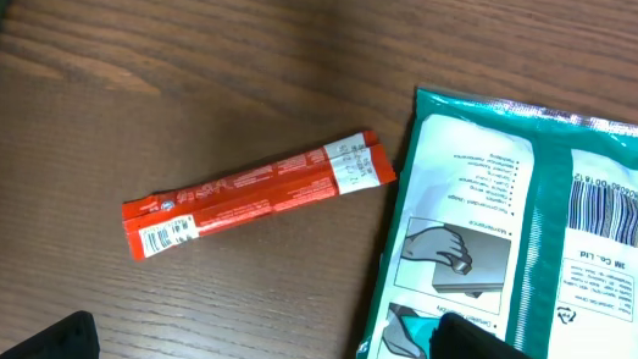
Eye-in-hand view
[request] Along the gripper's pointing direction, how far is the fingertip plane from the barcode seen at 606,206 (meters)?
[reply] 0.110 meters.
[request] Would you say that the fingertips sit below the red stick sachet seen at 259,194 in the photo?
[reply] Yes.
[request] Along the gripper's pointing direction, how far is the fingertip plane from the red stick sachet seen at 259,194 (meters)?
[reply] 0.131 meters.
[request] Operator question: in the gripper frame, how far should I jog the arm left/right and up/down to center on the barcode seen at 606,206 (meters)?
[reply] Right: 0.180 meters, down: 0.023 meters.
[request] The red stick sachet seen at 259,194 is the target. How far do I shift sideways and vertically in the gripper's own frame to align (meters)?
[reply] Left: 0.001 meters, down: 0.027 meters.
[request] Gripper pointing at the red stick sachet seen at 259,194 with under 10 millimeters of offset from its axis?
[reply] No.
